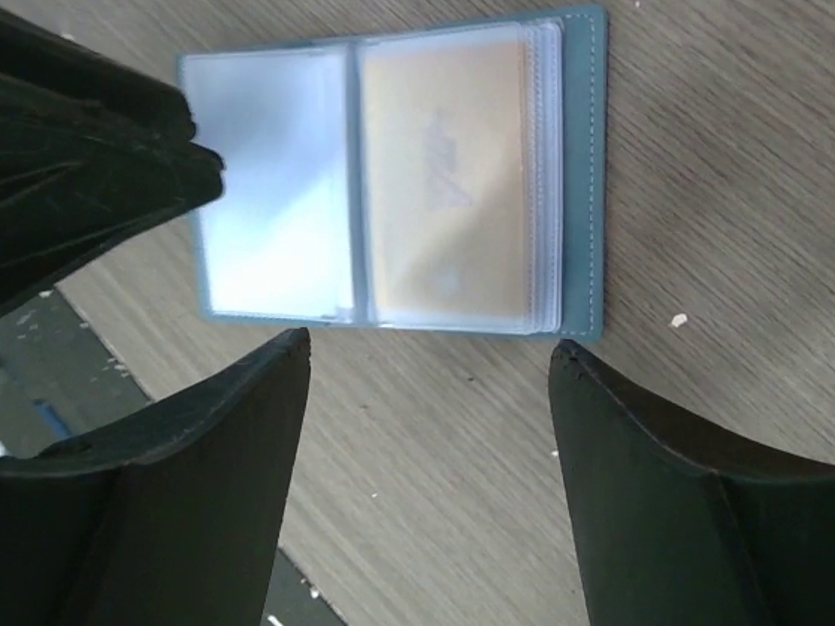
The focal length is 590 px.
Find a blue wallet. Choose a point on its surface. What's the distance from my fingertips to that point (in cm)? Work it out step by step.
Where the fingertips would meet: pixel (425, 349), depth ≈ 14.9 cm
Blue wallet: pixel (416, 174), depth ≈ 19.3 cm
Ahead = object depth − fingertip depth = 19.3 − 14.9 = 4.4 cm
Right of the fingertips ≈ -0.4 cm
Down from the fingertips ≈ -5.2 cm
Total distance = √(ahead² + right² + down²) = √(4.4² + (-0.4)² + (-5.2)²) = 6.8 cm
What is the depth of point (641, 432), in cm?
8.5
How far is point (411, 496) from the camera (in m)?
0.23
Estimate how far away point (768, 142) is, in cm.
16.4
